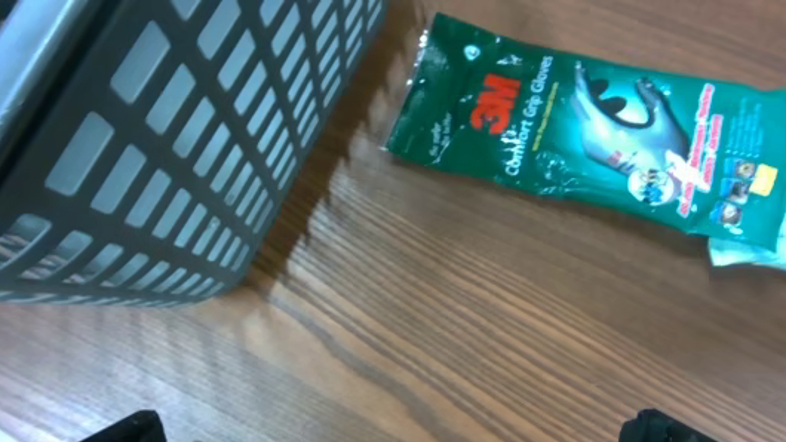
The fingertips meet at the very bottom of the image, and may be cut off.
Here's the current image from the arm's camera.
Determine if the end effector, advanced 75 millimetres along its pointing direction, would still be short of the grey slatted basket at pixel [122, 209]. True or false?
true
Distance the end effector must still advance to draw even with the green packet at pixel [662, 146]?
It's 29.9 centimetres.
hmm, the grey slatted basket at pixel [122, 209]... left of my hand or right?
From what I can see, left.
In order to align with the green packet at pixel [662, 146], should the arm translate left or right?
Right, as far as I can tell.
